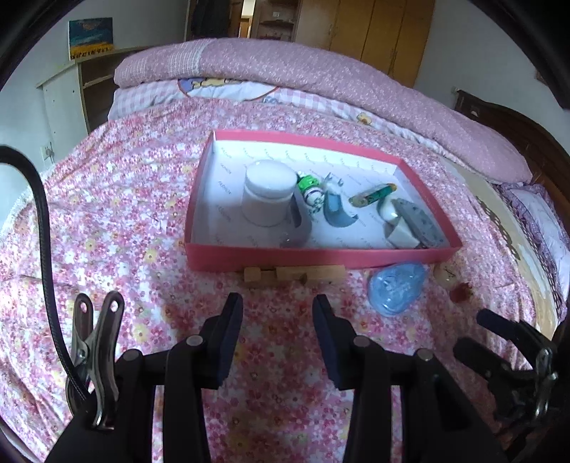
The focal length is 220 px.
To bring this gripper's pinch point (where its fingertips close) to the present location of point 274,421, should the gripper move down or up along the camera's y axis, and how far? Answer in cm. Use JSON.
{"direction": "down", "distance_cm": 6.8}

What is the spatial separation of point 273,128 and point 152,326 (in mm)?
338

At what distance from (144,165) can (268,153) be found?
0.155 metres

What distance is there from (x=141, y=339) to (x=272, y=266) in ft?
0.339

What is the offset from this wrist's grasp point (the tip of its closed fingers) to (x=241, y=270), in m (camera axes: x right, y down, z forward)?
(-0.024, -0.016, 0.022)

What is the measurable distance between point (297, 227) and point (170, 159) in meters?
0.177

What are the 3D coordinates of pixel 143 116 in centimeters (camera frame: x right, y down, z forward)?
(-22.7, -21.9, 27.7)

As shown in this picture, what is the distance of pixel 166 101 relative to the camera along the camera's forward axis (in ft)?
1.464

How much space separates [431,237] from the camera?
172 mm

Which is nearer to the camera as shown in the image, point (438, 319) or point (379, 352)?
point (379, 352)

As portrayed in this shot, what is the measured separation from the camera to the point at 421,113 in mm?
492

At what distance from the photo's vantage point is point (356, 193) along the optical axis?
0.242m

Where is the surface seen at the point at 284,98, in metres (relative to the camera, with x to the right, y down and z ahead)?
(0.023, -0.385, 0.489)

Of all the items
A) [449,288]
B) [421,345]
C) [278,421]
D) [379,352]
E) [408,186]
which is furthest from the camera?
[408,186]

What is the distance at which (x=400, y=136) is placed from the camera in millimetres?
527

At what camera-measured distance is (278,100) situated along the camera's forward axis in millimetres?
491

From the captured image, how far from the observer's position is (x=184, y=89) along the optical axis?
44.2 centimetres

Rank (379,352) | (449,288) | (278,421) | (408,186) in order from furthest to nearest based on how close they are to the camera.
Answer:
(408,186)
(449,288)
(278,421)
(379,352)

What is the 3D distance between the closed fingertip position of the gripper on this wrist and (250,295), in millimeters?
24

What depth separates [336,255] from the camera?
149mm

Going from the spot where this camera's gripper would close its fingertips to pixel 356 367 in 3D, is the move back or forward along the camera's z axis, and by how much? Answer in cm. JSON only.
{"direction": "back", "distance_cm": 6.4}

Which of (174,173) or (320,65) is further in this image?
(320,65)

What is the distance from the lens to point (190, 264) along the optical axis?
5.64 inches

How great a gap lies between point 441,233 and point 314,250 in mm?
195

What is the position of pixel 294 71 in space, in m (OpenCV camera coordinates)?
(0.048, -0.439, 0.430)

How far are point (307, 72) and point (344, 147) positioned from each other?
13.88 inches

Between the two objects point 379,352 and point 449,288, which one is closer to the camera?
point 379,352
